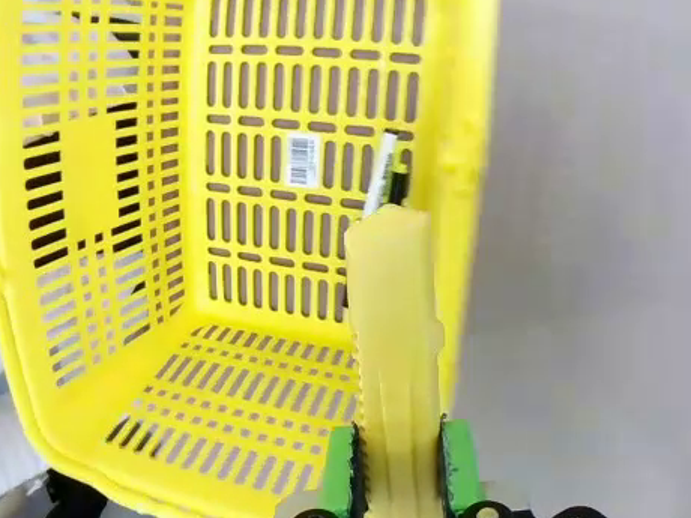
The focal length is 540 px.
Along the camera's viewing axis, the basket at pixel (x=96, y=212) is 0.342 meters out.
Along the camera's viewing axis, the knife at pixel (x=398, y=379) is 0.149 meters out.
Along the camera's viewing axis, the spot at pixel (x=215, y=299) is 0.461 meters out.
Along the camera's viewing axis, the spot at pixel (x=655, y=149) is 0.332 meters out.
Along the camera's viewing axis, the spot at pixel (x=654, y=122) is 0.327 meters out.
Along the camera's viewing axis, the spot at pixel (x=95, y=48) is 0.305 meters out.
